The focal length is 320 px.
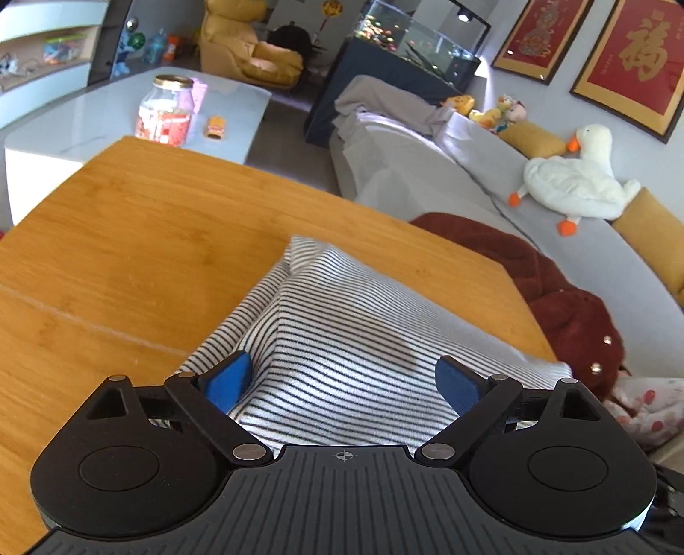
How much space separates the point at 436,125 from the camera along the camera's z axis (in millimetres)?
1936

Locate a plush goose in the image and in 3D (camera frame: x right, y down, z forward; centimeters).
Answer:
(573, 179), at (89.4, -39.8, 95.3)

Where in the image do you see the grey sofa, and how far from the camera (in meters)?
(427,170), 1.144 meters

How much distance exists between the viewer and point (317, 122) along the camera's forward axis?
2166 millimetres

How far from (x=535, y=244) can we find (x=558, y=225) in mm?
129

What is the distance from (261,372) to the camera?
13.3cm

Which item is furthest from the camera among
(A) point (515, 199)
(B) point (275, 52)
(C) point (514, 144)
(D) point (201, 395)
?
(B) point (275, 52)

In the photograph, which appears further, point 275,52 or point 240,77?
point 275,52

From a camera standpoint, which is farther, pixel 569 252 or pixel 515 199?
pixel 515 199

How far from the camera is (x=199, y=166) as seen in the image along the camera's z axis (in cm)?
31.7

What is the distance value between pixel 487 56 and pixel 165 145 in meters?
2.675

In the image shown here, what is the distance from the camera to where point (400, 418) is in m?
0.143

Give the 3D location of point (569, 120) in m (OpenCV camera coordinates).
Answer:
(1.222, -0.871, 1.224)

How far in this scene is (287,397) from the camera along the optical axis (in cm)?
12.9

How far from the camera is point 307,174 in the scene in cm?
177.4

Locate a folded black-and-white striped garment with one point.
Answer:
(342, 341)

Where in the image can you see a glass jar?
[164, 111]

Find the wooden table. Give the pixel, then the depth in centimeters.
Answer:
[128, 239], 20.1 centimeters

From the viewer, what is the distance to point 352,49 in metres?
1.796

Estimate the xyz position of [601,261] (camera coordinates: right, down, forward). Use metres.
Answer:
(0.898, -0.075, 0.835)

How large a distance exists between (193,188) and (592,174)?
1434mm

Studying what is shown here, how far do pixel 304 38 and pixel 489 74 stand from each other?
2.160 metres
